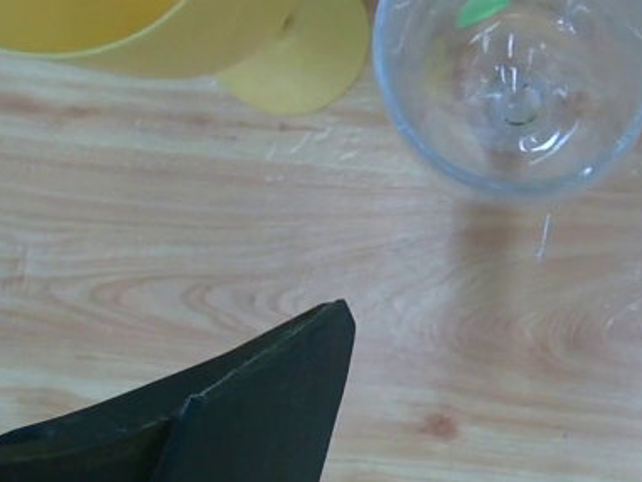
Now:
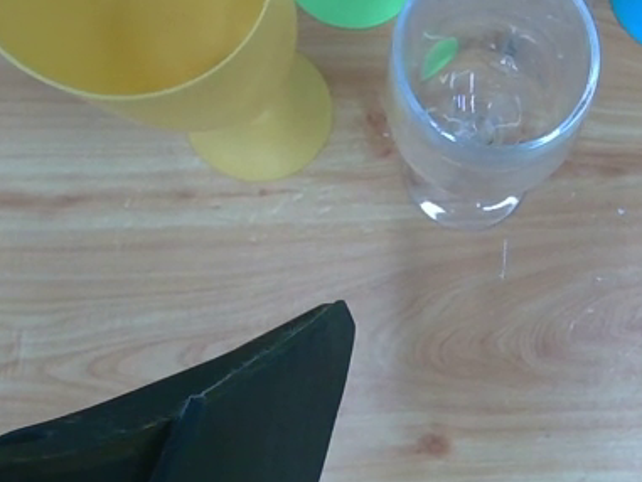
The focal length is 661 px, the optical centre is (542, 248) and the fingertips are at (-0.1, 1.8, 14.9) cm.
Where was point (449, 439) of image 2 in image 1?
[457, 423]
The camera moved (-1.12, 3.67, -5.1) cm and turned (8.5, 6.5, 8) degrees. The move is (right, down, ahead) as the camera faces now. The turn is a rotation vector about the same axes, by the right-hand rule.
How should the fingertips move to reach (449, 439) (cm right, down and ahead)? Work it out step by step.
Same point in image 1: (457, 423)
Lens distortion: small
Corrected for the turn = (457, 423) rotated by (-8.5, -6.5, -8) degrees = (407, 554)
Shift in y = 554 - 439 = 115 px
Pixels from centre = 554 - 248 = 306 px
Depth = (focal length * move down - pixels from centre * move ahead) / shift = (661 * 3.67 - 306 * (-5.1)) / 115 = (2425.87 - (-1560.6)) / 115 = 3986.47 / 115 = 34.7 cm
Right of the camera = (x - centre x) * depth / focal length = (449 - 542) * 34.7 / 661 = -4.9 cm
Down from the camera = (y - centre y) * depth / focal length = (439 - 248) * 34.7 / 661 = 10.0 cm
From the fingertips = (right, down, depth) - fingertips = (-4.9, 10.0, 34.7) - (-0.1, 1.8, 14.9) = (-4.8, 8.2, 19.8) cm
Between the fingers? no
